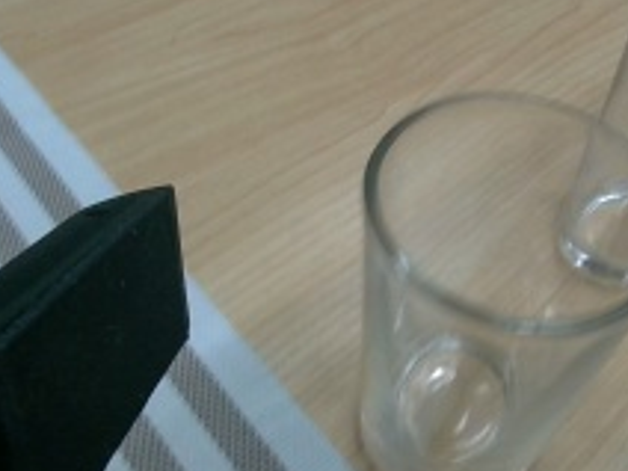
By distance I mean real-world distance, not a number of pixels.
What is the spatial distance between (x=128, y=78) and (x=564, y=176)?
0.235 meters

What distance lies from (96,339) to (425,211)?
102 millimetres

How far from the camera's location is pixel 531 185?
0.155 metres

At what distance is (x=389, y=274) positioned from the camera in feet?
0.410

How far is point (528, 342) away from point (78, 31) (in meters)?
0.305

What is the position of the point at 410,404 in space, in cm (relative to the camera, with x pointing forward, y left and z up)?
(15.3, -2.3, -4.0)

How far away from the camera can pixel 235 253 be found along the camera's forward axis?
25.6cm

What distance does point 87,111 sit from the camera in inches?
12.09

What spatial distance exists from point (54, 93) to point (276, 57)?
10.3 cm

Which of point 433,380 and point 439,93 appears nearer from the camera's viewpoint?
point 433,380

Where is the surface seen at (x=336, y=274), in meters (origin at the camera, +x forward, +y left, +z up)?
(0.248, -0.009, -0.014)

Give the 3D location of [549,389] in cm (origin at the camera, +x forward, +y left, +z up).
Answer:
(13.2, -5.0, -3.3)

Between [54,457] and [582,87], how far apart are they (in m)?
0.308

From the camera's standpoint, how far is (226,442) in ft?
0.692

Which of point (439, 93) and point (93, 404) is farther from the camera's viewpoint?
point (439, 93)

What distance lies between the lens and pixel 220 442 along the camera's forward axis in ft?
0.692

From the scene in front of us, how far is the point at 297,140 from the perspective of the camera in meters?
0.292

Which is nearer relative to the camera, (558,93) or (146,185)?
(146,185)

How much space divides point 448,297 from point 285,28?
0.261 m

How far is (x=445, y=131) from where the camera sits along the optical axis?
144mm

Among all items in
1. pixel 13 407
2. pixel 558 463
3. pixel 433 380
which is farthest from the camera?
pixel 558 463

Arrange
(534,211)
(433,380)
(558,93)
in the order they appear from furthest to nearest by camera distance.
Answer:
(558,93)
(534,211)
(433,380)

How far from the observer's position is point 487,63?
12.76 inches
